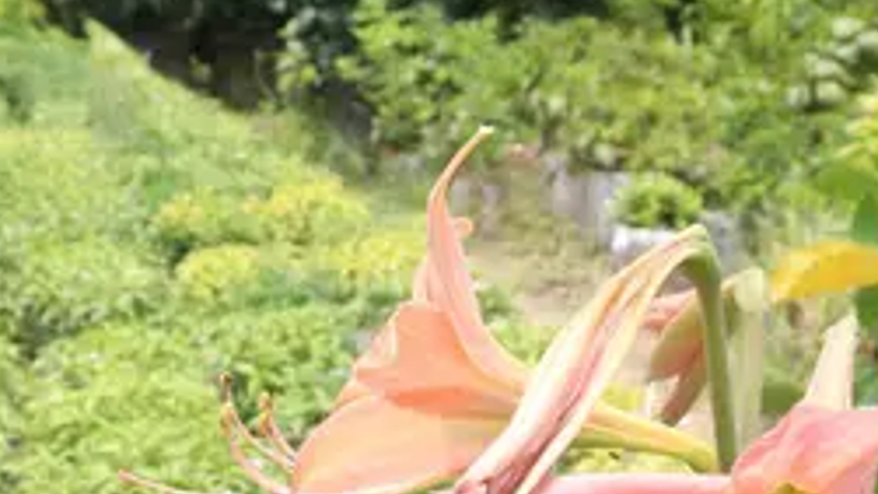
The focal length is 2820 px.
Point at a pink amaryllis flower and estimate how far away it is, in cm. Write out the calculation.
Location: (442, 397)
Edge pixels: (148, 488), (687, 250)
Apparent size = sqrt((687 - 148)^2 + (488 - 250)^2) = 589 px
Actual size ≈ 14.1 cm
Distance = focal length * actual size / apparent size = 2820 * 14.1 / 589 = 67.5 cm
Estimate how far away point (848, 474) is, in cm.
62.1
